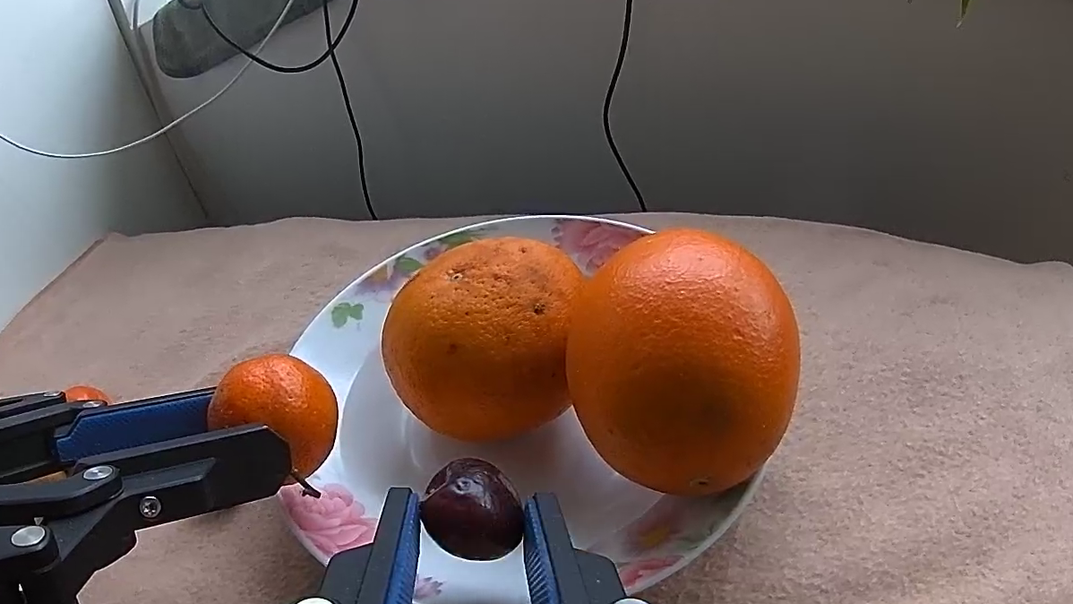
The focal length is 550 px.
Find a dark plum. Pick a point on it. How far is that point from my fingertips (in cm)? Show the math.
Where the fingertips would meet: at (469, 520), depth ≈ 12.9 cm
Dark plum: at (469, 512), depth ≈ 11.3 cm
Forward = object depth - fingertip depth = 11.3 - 12.9 = -1.6 cm
Right of the fingertips ≈ 0.0 cm
Down from the fingertips ≈ -0.6 cm
Straight-line distance = √(forward² + right² + down²) = √((-1.6)² + 0.0² + (-0.6)²) = 1.7 cm
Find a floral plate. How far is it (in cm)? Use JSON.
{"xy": [648, 531], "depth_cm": 14.1}
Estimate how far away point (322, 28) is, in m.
0.387
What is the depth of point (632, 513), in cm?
15.3
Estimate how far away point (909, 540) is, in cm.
13.1
